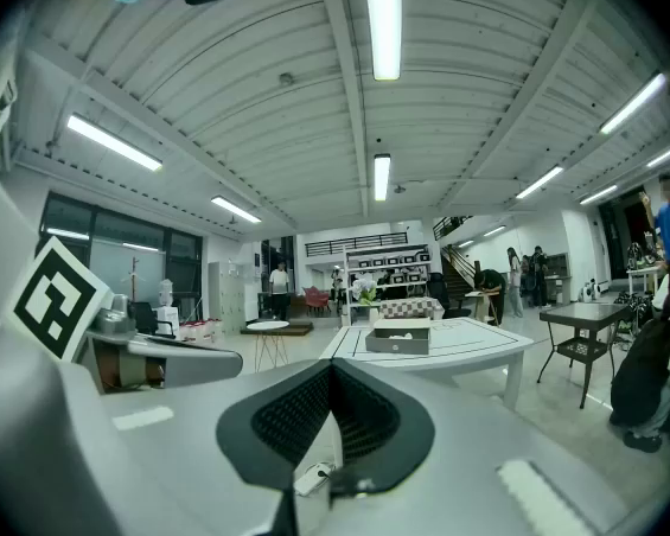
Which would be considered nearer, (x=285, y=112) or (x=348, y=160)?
(x=285, y=112)

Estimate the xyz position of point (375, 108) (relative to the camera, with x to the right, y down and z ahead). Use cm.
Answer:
(42.6, -167.1, 149.0)

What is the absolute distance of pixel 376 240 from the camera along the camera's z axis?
5106 mm

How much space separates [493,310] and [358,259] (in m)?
2.860

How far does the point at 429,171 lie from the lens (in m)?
2.590

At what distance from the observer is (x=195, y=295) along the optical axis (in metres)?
3.628

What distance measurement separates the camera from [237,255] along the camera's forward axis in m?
4.766

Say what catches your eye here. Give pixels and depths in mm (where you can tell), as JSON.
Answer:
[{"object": "white table", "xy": [471, 346], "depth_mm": 529}, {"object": "low grey box", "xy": [400, 342], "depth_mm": 599}, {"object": "small round side table", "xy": [267, 325], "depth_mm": 1892}, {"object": "dark table", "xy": [584, 316]}]

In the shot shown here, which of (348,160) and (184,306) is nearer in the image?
(348,160)

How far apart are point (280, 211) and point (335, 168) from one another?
1.750 meters

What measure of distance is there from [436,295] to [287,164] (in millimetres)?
3084

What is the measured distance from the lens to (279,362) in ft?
7.476

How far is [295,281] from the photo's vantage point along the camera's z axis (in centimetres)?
522.1

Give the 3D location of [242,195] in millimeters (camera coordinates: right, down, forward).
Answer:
(-1553, -1237, 2693)

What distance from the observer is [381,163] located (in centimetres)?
195.9

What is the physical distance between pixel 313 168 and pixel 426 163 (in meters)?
1.749

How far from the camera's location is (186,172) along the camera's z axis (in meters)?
2.019

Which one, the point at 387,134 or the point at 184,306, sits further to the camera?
the point at 184,306
